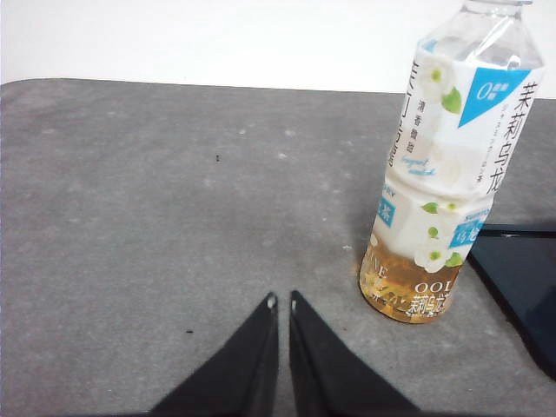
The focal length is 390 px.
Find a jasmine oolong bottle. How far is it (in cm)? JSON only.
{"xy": [475, 76], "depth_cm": 17.0}
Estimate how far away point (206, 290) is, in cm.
28.4
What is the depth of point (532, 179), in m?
0.469
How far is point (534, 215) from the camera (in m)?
0.401
